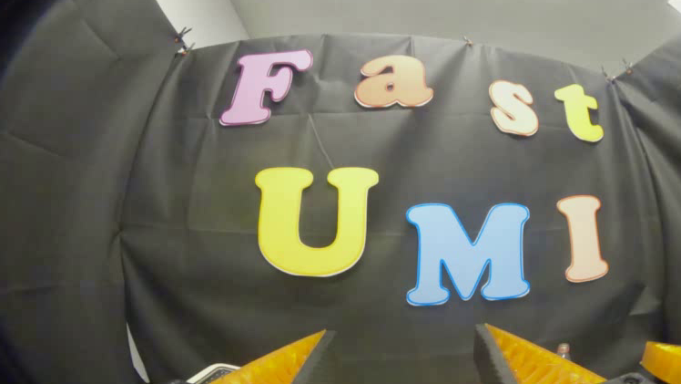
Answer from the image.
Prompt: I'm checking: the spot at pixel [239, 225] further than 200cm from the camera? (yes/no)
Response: no

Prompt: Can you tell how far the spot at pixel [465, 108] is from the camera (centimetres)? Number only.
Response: 86.7

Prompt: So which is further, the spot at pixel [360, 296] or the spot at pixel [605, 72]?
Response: spot at pixel [605, 72]

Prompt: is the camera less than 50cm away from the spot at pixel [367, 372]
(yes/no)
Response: no

